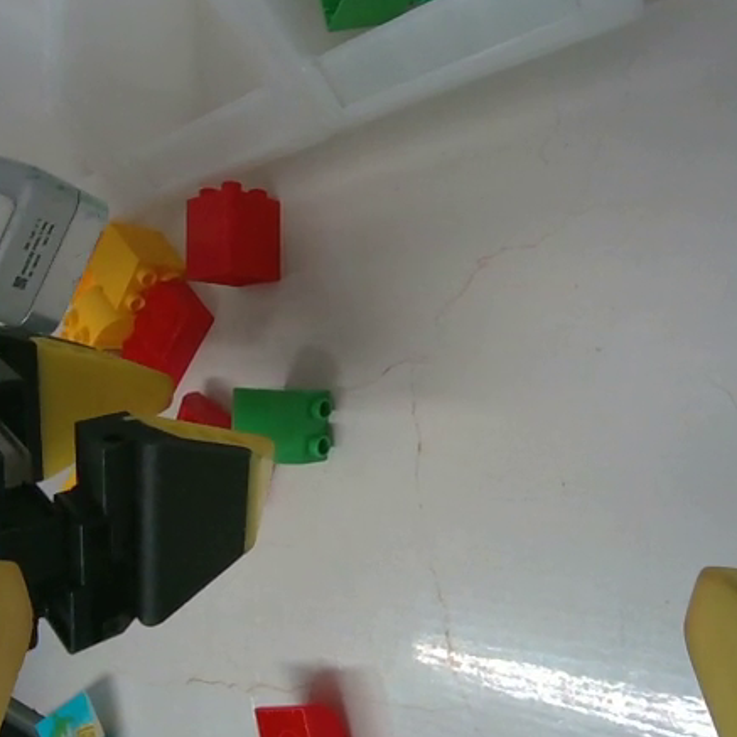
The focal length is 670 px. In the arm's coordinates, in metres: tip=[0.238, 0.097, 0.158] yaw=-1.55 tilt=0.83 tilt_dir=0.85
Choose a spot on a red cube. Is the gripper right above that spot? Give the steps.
Red cube: at (306, 734)
Where the gripper would land: (650, 486)
Gap right in the picture ≈ -0.127 m
Gap up in the picture ≈ -0.109 m
Picture right, in the arm's axes = (cos(yaw), sin(yaw)) = (cos(-1.55), sin(-1.55)) = (0.021, -1.000)
Picture up, in the arm's axes = (-sin(yaw), cos(yaw)) = (1.000, 0.021)
Move = gap right × picture right + gap up × picture up = -0.127 × (0.021, -1.000) + (-0.109) × (1.000, 0.021) = (-0.112, 0.125) m
New position = tip + move = (0.238, 0.097) + (-0.112, 0.125) = (0.126, 0.222) m
Distance to move = √((-0.112)² + 0.125²) = 0.168 m
Lined up (within 0.02 m)? 0.168 ≥ 0.02, so no
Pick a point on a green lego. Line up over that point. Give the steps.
Green lego: at (287, 417)
Where the gripper would land: (650, 486)
Gap right in the picture ≈ -0.140 m
Gap up in the picture ≈ 0.019 m
Picture right, in the arm's axes = (cos(yaw), sin(yaw)) = (cos(-1.55), sin(-1.55)) = (0.021, -1.000)
Picture up, in the arm's axes = (-sin(yaw), cos(yaw)) = (1.000, 0.021)
Move = gap right × picture right + gap up × picture up = -0.140 × (0.021, -1.000) + 0.019 × (1.000, 0.021) = (0.016, 0.140) m
New position = tip + move = (0.238, 0.097) + (0.016, 0.140) = (0.254, 0.237) m
Distance to move = √(0.016² + 0.140²) = 0.141 m
Lined up before moving (within 0.02 m)? 0.141 ≥ 0.02, so no
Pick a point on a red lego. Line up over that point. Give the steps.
Red lego: at (235, 223)
Where the gripper would land: (650, 486)
Gap right in the picture ≈ -0.165 m
Gap up in the picture ≈ 0.104 m
Picture right, in the arm's axes = (cos(yaw), sin(yaw)) = (cos(-1.55), sin(-1.55)) = (0.021, -1.000)
Picture up, in the arm's axes = (-sin(yaw), cos(yaw)) = (1.000, 0.021)
Move = gap right × picture right + gap up × picture up = -0.165 × (0.021, -1.000) + 0.104 × (1.000, 0.021) = (0.101, 0.167) m
New position = tip + move = (0.238, 0.097) + (0.101, 0.167) = (0.339, 0.264) m
Distance to move = √(0.101² + 0.167²) = 0.195 m
Lined up before moving (within 0.02 m)? 0.195 ≥ 0.02, so no
